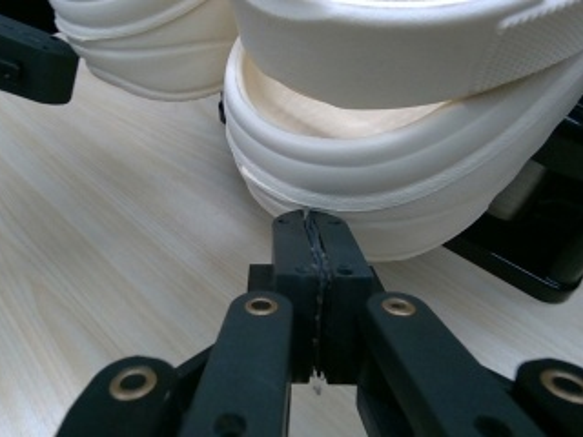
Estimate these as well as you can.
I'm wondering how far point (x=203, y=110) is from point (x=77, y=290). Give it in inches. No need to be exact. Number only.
7
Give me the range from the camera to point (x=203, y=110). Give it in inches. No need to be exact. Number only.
13
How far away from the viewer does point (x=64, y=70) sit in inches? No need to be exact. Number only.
6
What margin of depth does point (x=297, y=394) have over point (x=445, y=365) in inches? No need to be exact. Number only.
5
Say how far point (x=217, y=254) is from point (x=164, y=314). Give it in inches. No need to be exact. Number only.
2
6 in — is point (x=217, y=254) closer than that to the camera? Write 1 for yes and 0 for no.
0
